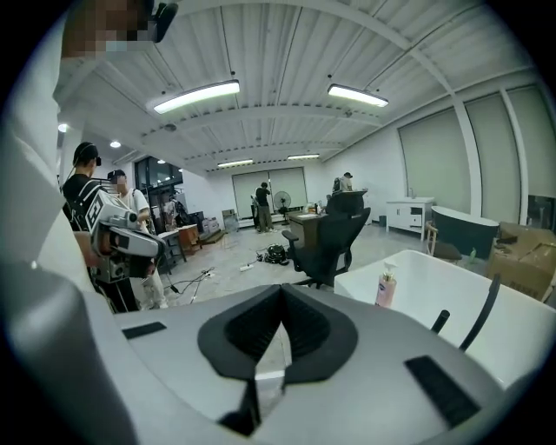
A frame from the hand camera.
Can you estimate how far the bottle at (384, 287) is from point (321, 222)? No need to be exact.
0.5 m
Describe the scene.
A fisheye view shows a large, bright room with a white ceiling and long lights. Several people stand around the room, and a black office chair sits near the middle. A white table is on the right, with cardboard boxes beyond it.
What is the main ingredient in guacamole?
Avocado
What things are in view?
Office chair, bottle, white table, cardboard box, fan, people, ceiling lights
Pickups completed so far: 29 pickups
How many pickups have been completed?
29 pickups have been completed.
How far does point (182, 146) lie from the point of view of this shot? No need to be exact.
2.7 m
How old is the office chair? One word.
Unknown
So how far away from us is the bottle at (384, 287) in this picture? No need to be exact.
0.4 m
